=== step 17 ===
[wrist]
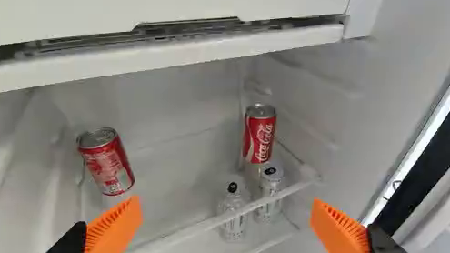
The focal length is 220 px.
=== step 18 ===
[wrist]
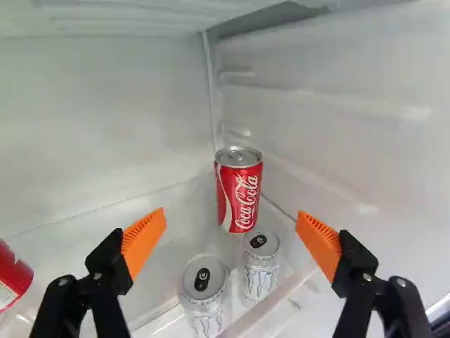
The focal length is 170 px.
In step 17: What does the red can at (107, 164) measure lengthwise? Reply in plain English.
Approximately 11.0 centimetres.
